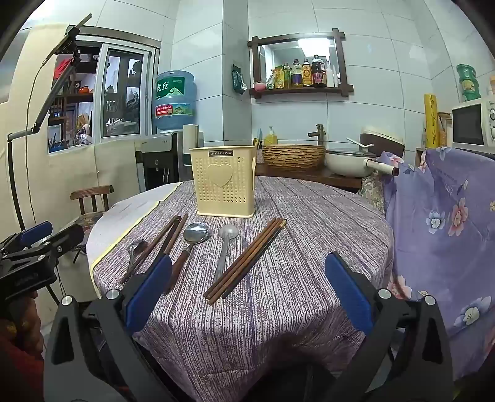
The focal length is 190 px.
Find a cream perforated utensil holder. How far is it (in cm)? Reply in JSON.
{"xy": [222, 170], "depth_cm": 39.3}
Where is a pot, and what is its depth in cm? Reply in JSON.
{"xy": [344, 162], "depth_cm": 80.3}
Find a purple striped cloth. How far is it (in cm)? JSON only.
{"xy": [284, 310], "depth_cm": 17.1}
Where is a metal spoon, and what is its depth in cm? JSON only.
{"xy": [227, 232], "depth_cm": 32.9}
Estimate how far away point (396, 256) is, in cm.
57.4
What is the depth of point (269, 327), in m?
0.15
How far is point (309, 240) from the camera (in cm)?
31.2
